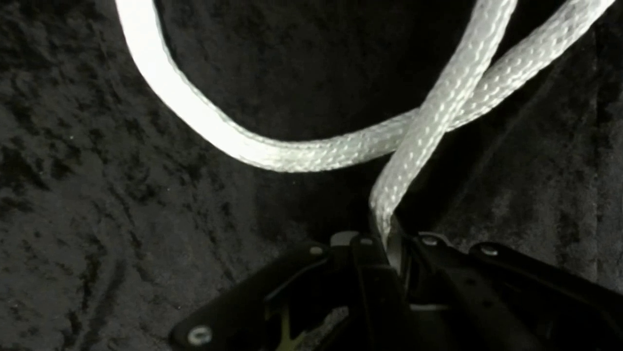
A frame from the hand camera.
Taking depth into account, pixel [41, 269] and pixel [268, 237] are 125 mm apart.
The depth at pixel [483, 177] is 171 mm.
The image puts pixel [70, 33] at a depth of 150 mm.
